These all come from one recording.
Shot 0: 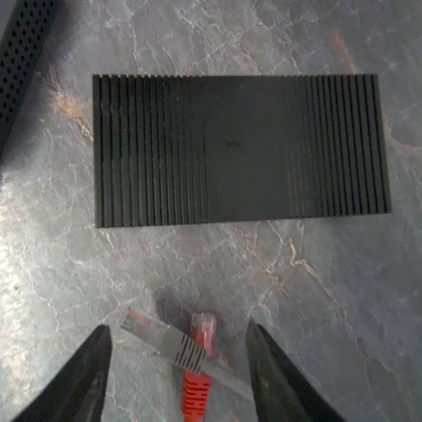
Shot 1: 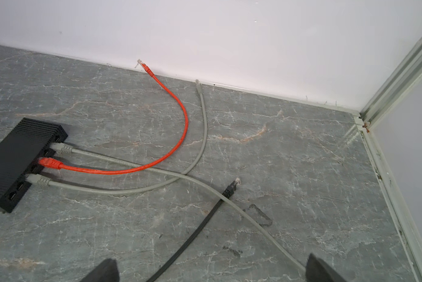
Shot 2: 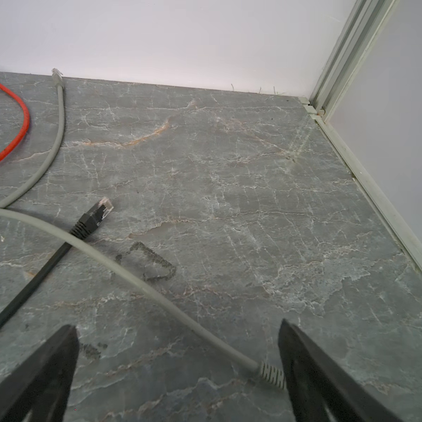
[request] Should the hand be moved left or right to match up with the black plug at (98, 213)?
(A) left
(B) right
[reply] A
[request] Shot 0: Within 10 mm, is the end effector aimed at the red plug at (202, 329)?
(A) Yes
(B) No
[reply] B
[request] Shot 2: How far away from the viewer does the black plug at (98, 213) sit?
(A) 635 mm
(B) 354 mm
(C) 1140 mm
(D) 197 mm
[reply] D
